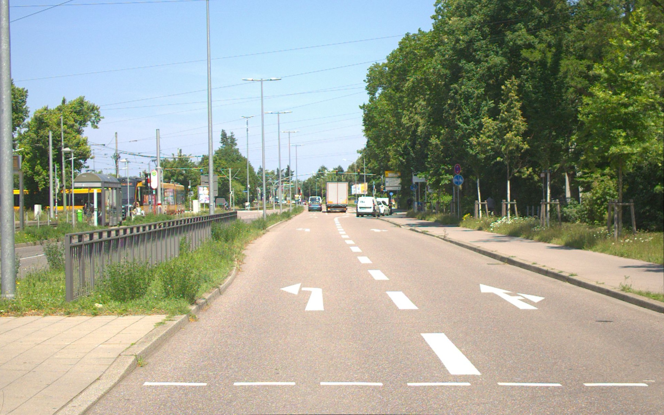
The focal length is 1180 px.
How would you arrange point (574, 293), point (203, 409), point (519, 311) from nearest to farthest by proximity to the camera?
point (203, 409) < point (519, 311) < point (574, 293)

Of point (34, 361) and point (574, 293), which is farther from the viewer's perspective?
point (574, 293)

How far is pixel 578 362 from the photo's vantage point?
11.0m

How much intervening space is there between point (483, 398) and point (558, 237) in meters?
28.4

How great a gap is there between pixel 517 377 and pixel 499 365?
0.62 m

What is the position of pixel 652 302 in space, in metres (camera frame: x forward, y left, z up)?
(16.38, -4.46, -1.37)

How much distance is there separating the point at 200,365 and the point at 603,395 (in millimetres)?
3572

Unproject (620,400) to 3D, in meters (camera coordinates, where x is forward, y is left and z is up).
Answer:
(9.03, -2.22, -1.49)

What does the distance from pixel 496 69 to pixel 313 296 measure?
139ft

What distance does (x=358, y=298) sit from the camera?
17931 mm

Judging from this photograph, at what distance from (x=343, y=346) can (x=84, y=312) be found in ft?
12.3

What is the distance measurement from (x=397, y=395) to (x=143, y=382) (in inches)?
85.4

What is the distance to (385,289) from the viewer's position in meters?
19.6

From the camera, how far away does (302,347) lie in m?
12.0

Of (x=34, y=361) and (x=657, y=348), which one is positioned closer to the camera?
(x=34, y=361)

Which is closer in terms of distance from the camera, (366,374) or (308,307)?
(366,374)

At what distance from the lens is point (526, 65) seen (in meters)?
60.7

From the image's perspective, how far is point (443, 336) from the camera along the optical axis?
12969 millimetres

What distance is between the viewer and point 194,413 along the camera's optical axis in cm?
839

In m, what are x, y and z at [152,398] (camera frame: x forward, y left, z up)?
(8.95, 1.34, -1.47)

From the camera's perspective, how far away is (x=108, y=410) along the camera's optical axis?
8.48 meters

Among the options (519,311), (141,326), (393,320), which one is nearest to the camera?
(141,326)

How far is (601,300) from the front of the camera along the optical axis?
1764cm
